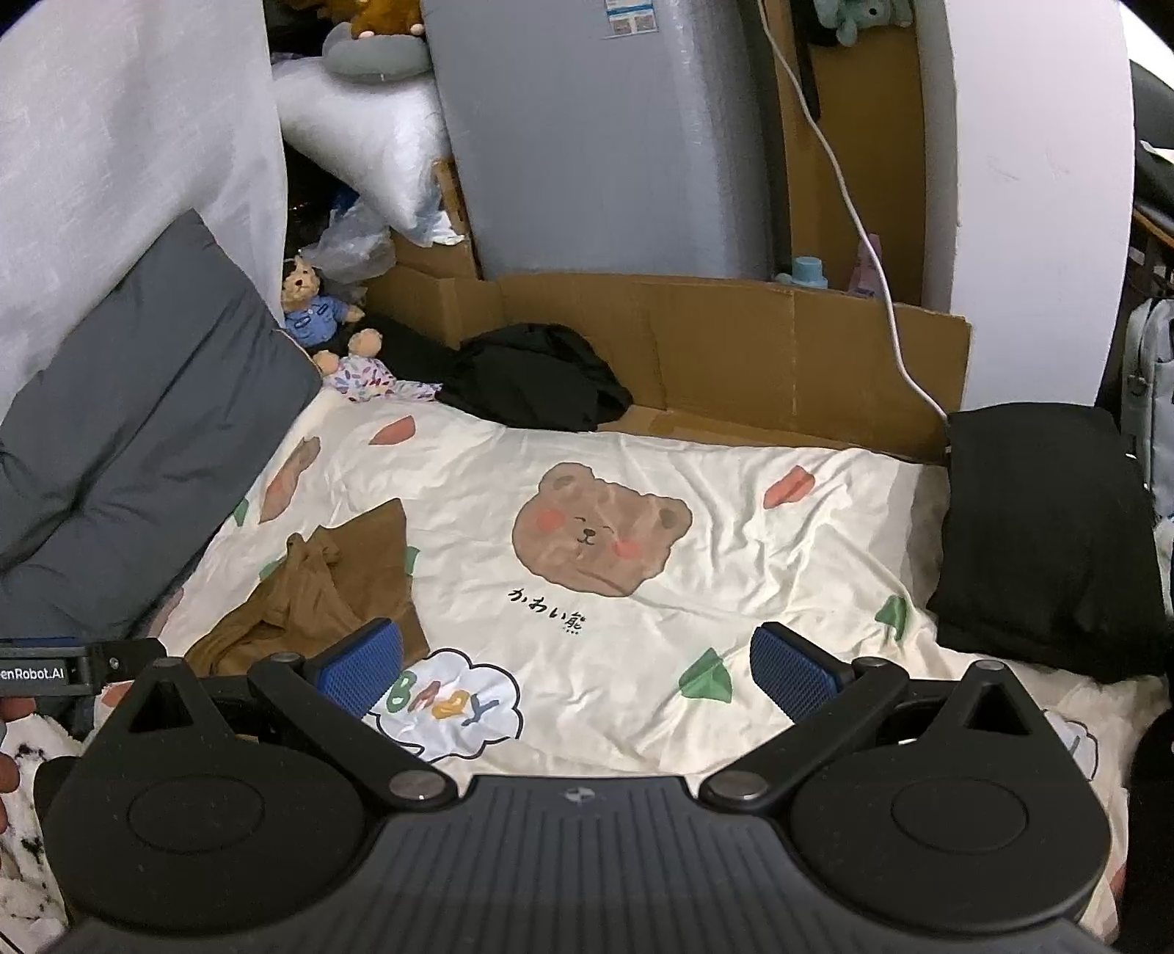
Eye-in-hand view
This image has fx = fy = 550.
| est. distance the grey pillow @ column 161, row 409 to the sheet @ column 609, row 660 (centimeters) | 74.6 |
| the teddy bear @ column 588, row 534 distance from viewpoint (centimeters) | 65.8 |
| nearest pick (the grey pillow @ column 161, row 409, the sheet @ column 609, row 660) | sheet |
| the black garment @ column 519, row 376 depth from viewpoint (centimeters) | 83.2 |
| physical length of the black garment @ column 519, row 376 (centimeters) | 28.3 |
